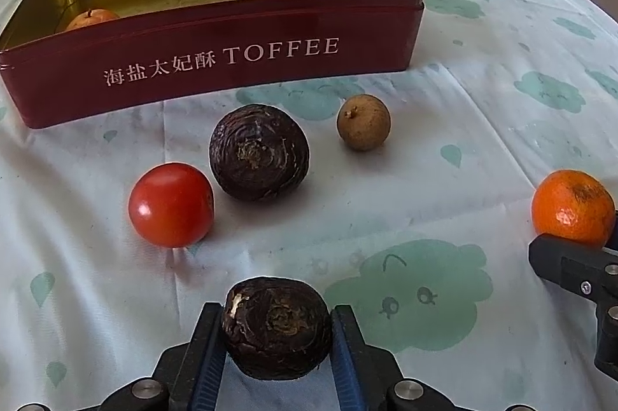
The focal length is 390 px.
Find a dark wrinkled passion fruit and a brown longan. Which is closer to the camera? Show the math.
Dark wrinkled passion fruit: at (277, 336), depth ≈ 10.5 cm
Brown longan: at (363, 121), depth ≈ 16.1 cm
Comparison: 10.5 < 16.1
Closer: dark wrinkled passion fruit
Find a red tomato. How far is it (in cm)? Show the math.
Position in the image: (170, 204)
Endpoints: (127, 205), (214, 205)
Apparent span = 214 − 127 = 87 px
Real span ≈ 3.1 cm
Depth = focal length × real span ÷ apparent span = 390 × 3.1 ÷ 87 = 13.9 cm
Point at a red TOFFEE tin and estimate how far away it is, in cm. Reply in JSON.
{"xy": [209, 66], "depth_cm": 18.7}
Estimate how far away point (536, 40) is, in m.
0.268
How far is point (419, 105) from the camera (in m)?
0.198
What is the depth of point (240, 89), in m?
0.202
